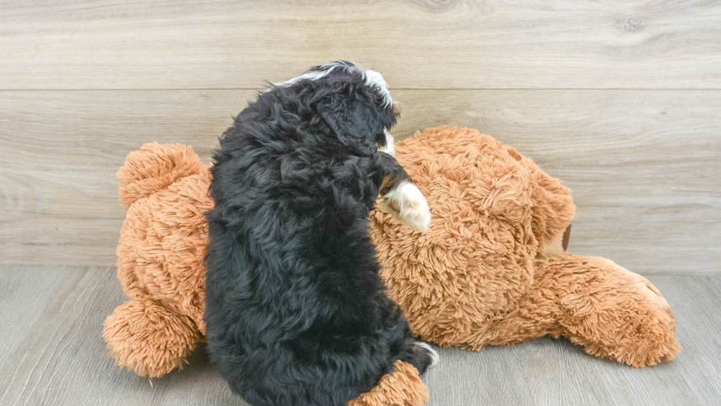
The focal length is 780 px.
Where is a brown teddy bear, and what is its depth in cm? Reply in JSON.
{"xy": [425, 274], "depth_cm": 77.0}
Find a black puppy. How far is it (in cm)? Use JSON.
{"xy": [310, 259], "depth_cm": 65.1}
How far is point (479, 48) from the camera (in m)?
0.846
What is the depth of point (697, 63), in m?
0.846
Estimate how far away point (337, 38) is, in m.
0.848
